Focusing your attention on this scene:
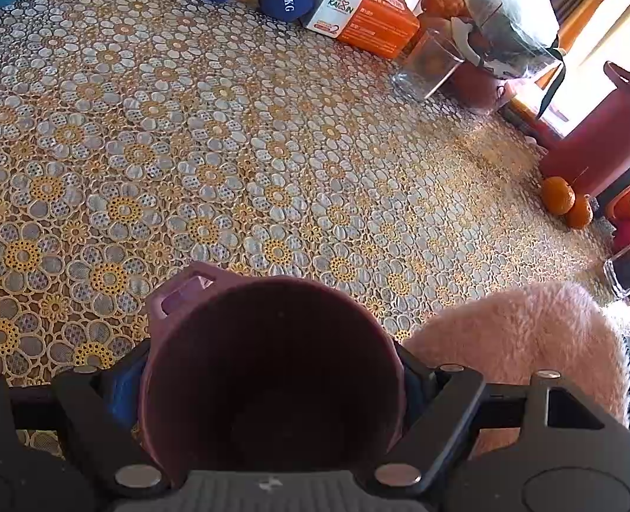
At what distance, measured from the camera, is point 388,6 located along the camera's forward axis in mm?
449

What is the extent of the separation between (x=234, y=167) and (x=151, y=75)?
0.104 m

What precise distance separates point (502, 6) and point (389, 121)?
0.211m

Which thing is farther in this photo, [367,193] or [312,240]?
[367,193]

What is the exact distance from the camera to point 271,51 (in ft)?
1.311

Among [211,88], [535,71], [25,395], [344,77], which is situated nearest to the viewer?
[25,395]

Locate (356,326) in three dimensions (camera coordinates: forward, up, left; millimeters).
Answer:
(126, -20, -12)

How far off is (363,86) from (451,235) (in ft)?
0.615

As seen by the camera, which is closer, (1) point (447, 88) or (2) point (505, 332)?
(2) point (505, 332)

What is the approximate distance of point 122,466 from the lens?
0.197ft

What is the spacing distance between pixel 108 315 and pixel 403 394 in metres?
0.160

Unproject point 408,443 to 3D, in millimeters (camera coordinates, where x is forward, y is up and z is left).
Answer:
(71, -33, -17)

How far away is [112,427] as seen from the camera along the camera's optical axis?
2.78 inches

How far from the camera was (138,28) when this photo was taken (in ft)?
1.063

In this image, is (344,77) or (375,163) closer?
(375,163)

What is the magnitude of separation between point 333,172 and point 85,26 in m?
0.243

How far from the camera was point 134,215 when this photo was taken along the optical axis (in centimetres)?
24.1

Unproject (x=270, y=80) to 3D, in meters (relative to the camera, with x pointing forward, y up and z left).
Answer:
(0.374, 0.158, 0.038)

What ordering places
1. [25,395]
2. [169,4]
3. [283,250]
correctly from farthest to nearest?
[169,4]
[283,250]
[25,395]

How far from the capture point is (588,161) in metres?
0.534

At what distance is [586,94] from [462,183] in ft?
4.883

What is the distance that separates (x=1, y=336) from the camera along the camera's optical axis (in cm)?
17.0

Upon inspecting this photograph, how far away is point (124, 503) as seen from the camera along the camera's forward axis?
0.052 m
